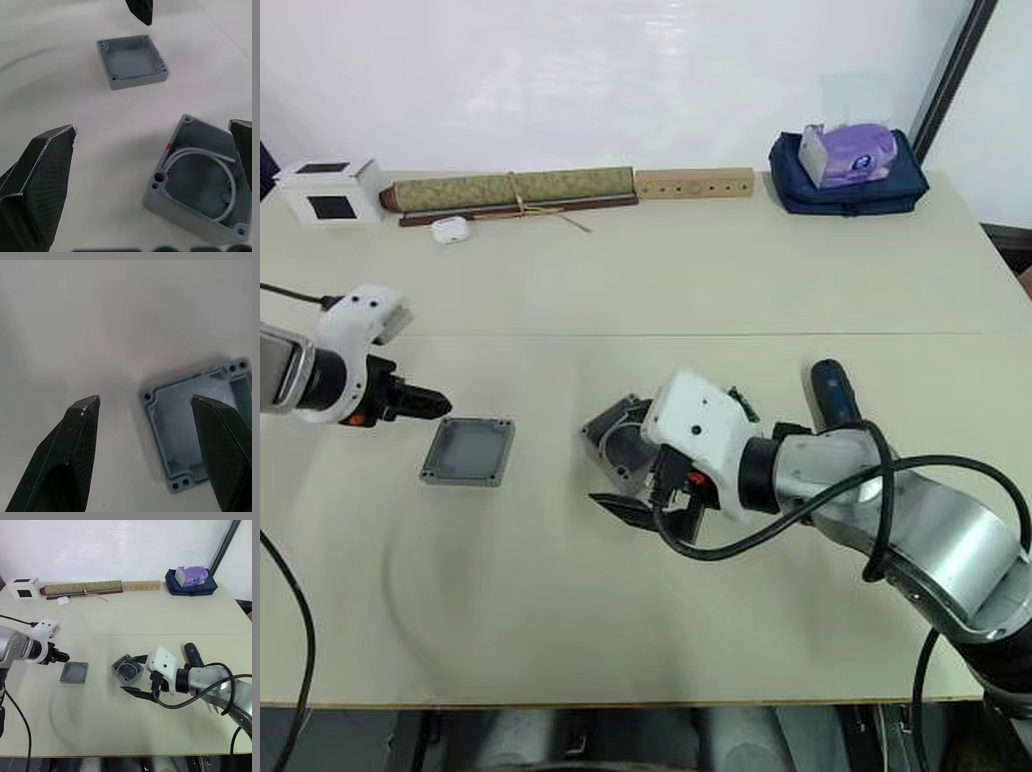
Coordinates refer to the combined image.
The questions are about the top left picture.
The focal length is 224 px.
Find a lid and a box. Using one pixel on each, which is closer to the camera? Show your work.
Lid: pixel (131, 60), depth ≈ 27.5 cm
Box: pixel (202, 186), depth ≈ 18.9 cm
Compare the depths: 18.9 < 27.5
Closer to the camera: box
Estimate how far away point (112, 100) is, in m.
0.245
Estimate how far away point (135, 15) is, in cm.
25.4
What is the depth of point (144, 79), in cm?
25.4
